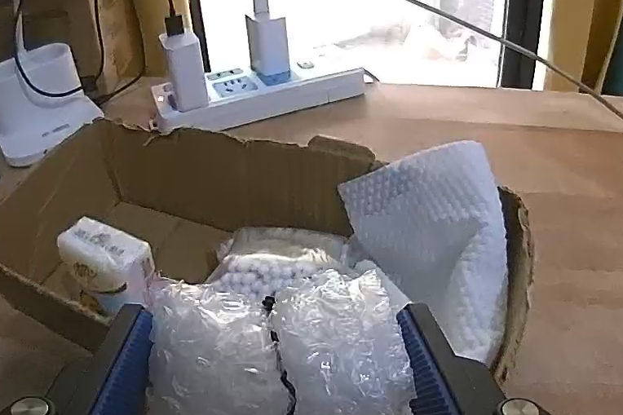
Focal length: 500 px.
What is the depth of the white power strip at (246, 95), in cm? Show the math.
Real size ≈ 18.7 cm
Opposite edges: (157, 113), (363, 72)
Size in pixels = √((363 - 157)² + (113 - 72)²) = 210 px
Depth = focal length × real size / size in pixels = 500 × 18.7 / 210 = 44.5 cm
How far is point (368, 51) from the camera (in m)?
2.09
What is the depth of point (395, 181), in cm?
23.6
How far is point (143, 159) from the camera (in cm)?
31.0
